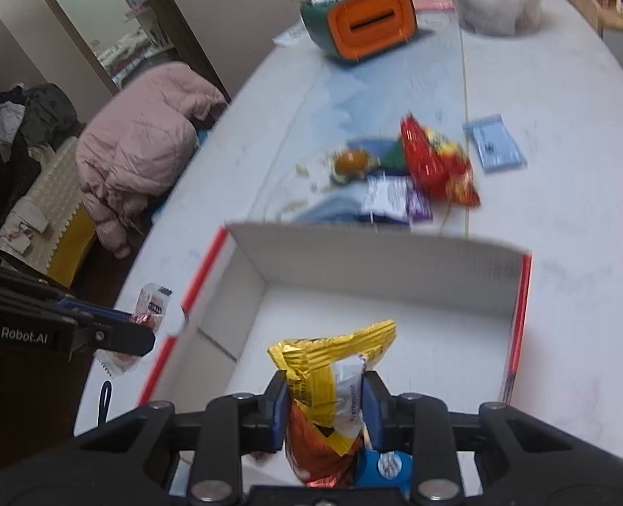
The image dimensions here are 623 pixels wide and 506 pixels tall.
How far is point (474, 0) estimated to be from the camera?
23.47 inches

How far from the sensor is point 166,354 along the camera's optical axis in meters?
0.311

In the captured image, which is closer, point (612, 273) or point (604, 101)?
point (612, 273)

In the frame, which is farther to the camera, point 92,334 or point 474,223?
point 474,223

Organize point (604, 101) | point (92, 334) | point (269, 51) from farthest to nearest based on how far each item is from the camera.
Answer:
1. point (269, 51)
2. point (604, 101)
3. point (92, 334)

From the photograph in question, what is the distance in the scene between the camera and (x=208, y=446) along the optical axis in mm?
69

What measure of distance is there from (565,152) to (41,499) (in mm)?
563

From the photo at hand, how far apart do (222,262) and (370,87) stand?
17.82 inches

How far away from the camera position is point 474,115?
1.682 feet

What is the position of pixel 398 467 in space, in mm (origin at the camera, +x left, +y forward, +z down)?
(-66, 257, 164)

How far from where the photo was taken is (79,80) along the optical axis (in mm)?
1776

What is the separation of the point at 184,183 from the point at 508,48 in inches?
26.20

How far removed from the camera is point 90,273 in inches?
70.89

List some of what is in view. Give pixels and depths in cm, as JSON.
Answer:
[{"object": "yellow snack bag", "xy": [330, 367], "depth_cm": 12.5}, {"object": "orange-and-green organizer", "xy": [366, 24], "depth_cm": 64.3}]

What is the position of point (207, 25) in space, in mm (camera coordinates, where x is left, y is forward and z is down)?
(387, 1211, -848)

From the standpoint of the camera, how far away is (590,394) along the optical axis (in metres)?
0.258

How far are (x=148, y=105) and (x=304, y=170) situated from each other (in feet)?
2.714

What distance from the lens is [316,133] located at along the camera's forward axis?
605 mm
